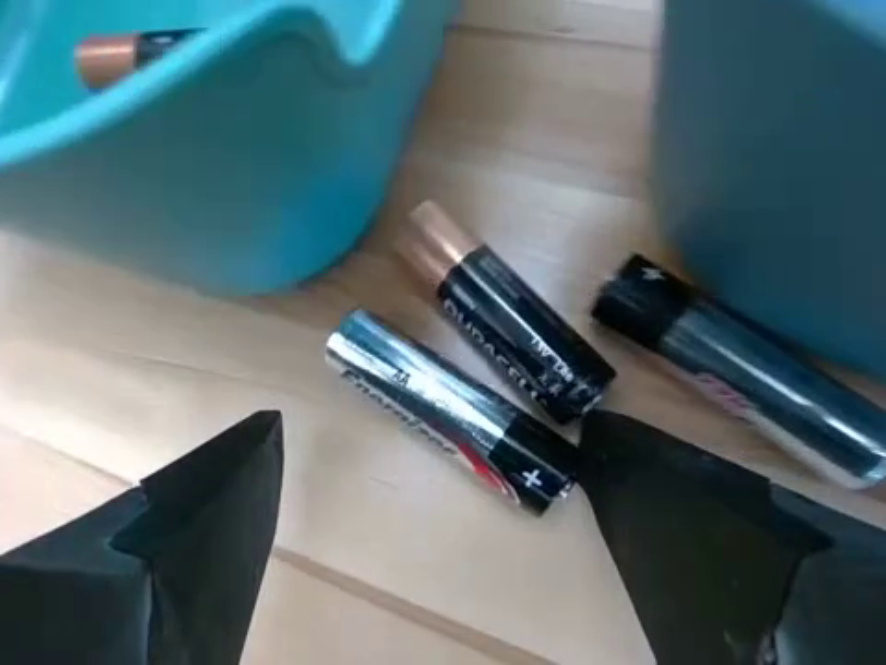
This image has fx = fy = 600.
From the end effector's own viewpoint, up or down to point at the silver-and-black cylindrical battery at (x=838, y=433)? Format: JSON

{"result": "up"}

How far is the silver-and-black cylindrical battery at (x=838, y=433) laterally from where the fingertips are? (Unit: inches) Format: JSON Count left as positive.

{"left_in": -2.1}

